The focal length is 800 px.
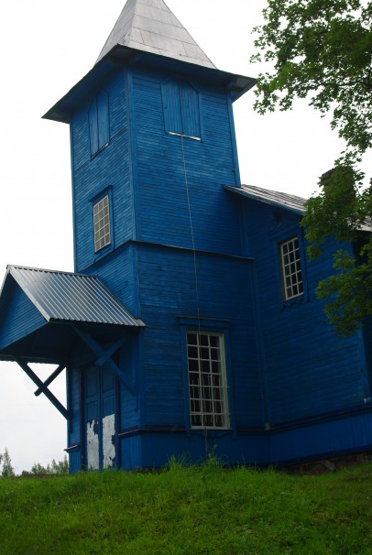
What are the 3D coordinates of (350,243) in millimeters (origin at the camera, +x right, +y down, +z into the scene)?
(3357, -703, 16426)

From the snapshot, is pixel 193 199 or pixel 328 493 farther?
pixel 193 199

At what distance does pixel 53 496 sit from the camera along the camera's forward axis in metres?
12.8

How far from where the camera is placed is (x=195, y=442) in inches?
672

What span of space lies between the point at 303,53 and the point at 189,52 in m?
7.15

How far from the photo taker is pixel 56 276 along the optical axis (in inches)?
718

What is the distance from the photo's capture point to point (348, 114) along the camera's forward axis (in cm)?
1467

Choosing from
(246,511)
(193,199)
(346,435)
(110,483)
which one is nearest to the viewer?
(246,511)

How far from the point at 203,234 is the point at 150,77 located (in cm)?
422

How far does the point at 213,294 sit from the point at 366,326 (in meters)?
3.89

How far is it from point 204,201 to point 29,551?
10.8 metres

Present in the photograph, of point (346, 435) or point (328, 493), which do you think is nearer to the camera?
point (328, 493)

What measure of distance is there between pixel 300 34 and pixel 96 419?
31.3ft

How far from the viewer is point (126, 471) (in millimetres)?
16316

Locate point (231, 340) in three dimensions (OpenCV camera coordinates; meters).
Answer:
(1.04, 1.44, 18.51)

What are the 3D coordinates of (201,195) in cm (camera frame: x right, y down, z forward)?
(37, -200, 1950)

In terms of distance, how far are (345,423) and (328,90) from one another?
6.58 meters

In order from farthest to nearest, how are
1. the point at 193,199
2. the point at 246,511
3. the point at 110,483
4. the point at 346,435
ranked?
the point at 193,199, the point at 346,435, the point at 110,483, the point at 246,511

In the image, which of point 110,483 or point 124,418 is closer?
point 110,483

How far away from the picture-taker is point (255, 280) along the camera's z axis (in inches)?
762

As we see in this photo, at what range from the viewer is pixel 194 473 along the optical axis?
45.2ft

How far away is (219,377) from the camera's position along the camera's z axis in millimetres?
18153

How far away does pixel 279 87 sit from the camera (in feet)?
44.8
